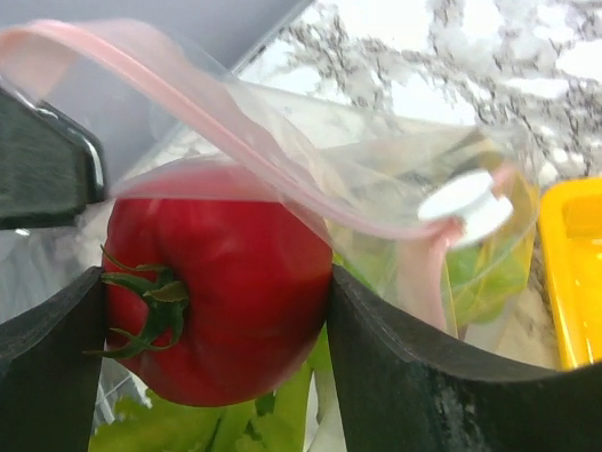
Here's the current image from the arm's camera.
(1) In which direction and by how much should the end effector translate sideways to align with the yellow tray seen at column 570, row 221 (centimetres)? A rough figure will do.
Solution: Right 20 centimetres.
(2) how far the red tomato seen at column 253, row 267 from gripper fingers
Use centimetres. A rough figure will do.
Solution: 4 centimetres.
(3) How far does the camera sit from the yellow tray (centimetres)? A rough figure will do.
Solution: 27 centimetres.
